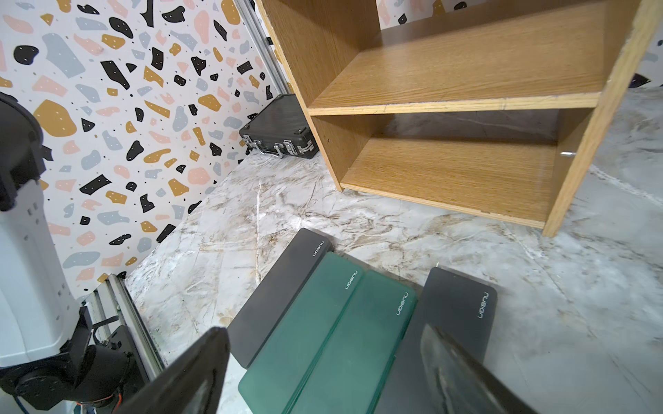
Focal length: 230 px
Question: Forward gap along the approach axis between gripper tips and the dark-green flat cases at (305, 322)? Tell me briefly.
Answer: Roughly 142 millimeters ahead of the tips.

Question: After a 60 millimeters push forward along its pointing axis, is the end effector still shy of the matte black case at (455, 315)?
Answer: Yes

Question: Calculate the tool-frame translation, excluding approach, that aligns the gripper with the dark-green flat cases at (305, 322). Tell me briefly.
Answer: Move 29 millimeters to the left and 170 millimeters down.

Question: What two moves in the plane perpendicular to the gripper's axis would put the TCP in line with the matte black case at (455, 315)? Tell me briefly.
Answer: You'd move 133 millimeters to the right and 115 millimeters down.

